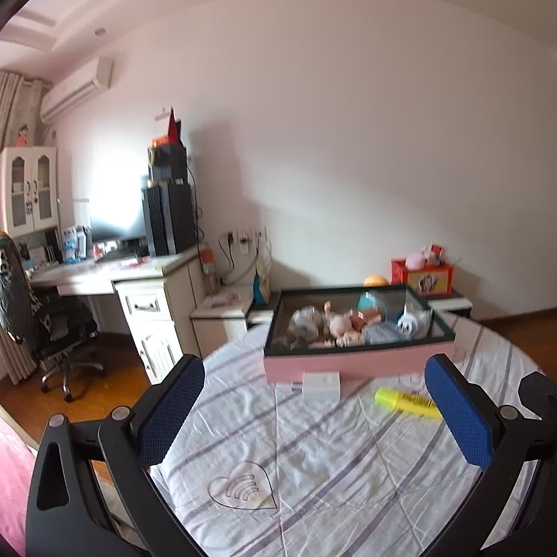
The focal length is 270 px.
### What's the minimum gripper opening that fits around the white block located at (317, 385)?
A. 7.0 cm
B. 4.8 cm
B.

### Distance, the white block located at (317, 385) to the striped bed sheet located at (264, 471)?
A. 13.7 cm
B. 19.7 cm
A.

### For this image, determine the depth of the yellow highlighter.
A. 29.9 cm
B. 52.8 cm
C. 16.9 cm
A.

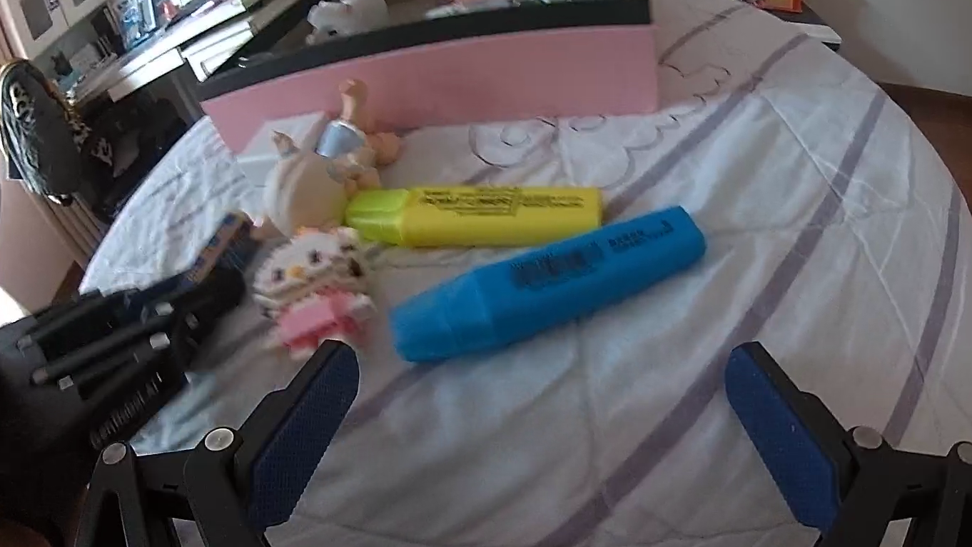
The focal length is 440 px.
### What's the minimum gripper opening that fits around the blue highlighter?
2.4 cm

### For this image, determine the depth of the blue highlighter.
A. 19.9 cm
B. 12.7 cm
B.

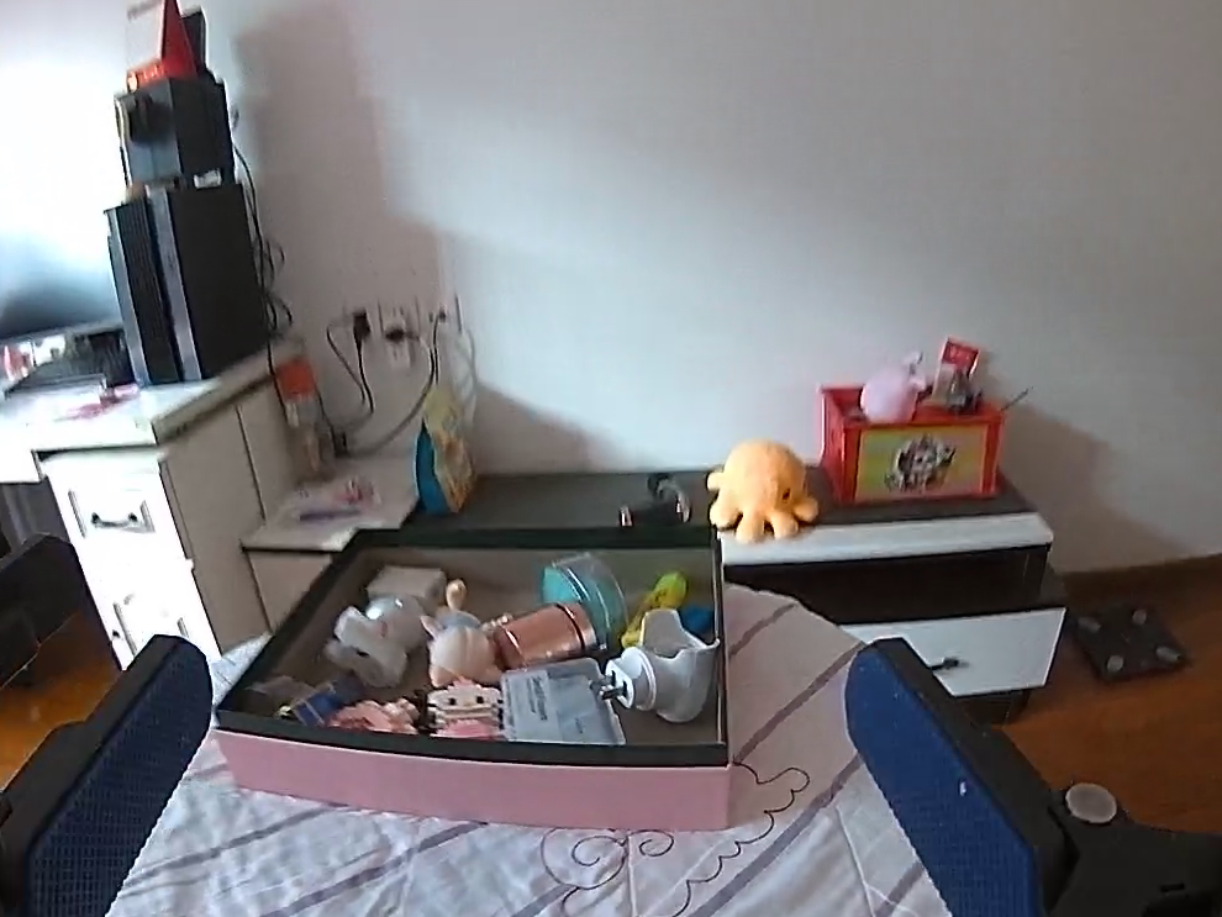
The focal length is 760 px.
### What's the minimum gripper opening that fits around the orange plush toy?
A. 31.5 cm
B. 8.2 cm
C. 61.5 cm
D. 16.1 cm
D.

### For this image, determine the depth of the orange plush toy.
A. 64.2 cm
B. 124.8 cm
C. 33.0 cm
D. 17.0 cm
B.

